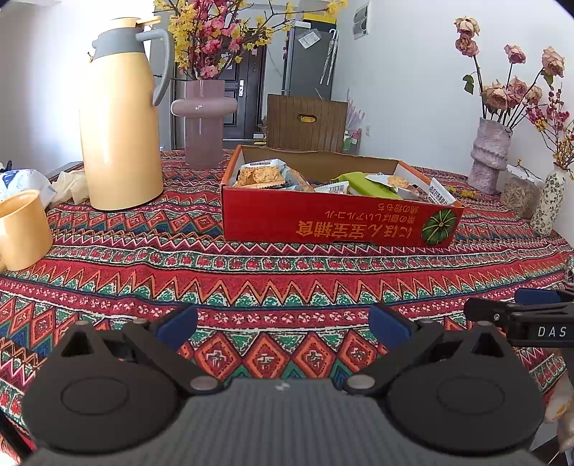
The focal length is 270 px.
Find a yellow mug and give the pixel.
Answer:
(22, 229)

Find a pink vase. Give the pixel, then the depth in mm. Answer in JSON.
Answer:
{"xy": [205, 122], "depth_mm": 512}

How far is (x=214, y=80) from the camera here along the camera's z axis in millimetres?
470

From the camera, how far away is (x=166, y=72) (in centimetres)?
30.3

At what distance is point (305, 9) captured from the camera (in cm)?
279.4

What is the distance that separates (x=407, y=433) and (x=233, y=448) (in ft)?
0.113

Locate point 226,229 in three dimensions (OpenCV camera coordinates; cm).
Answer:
(-6.6, -1.1, 30.5)

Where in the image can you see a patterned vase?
(549, 201)

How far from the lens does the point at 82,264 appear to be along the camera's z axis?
0.245 metres

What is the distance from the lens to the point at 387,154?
1629 millimetres

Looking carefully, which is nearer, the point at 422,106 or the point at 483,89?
the point at 483,89

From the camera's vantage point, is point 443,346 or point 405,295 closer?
point 443,346

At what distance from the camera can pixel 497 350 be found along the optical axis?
0.203ft

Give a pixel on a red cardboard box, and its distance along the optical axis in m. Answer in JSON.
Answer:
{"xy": [323, 222], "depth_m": 0.306}

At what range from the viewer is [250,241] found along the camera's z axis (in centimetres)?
31.6

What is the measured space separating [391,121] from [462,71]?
2.409 ft

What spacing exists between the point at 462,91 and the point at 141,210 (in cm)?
128.1

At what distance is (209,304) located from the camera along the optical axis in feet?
0.736

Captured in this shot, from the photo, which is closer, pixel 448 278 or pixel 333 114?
pixel 448 278

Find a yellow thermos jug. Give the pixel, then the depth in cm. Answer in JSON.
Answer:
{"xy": [118, 122], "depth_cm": 30.2}

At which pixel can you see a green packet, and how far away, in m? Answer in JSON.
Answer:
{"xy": [362, 183], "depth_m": 0.373}

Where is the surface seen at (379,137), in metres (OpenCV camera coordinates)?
(0.681, -0.727, 1.728)

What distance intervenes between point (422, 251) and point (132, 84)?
1.550 ft
